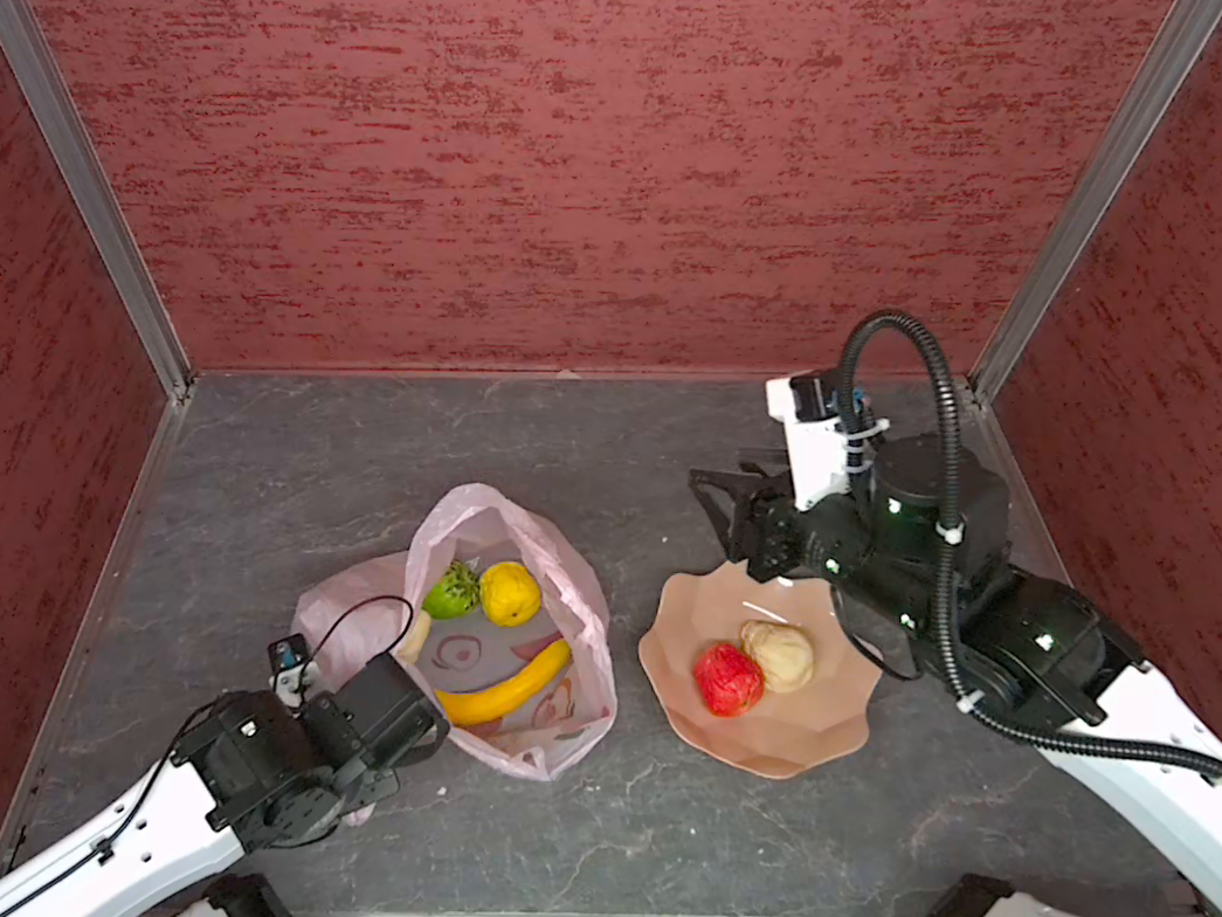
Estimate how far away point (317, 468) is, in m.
1.13
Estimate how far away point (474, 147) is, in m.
0.98
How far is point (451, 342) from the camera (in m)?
1.23
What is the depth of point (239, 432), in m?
1.17
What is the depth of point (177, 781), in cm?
49.3
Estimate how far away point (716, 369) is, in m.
1.26
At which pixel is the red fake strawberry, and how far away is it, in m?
(727, 681), 0.869 m
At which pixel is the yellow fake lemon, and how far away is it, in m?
(508, 588), 0.940 m
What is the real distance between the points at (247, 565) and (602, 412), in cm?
51.6
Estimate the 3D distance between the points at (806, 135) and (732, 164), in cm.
8.7
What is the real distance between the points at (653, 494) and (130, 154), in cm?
75.8
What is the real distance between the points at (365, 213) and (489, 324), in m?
0.23
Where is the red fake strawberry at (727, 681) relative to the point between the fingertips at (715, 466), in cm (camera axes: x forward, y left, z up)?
20.0, -5.3, -22.3
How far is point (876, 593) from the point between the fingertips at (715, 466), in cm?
17.5
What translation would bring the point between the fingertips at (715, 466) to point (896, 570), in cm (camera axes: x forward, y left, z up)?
-14.7, -8.3, -6.3
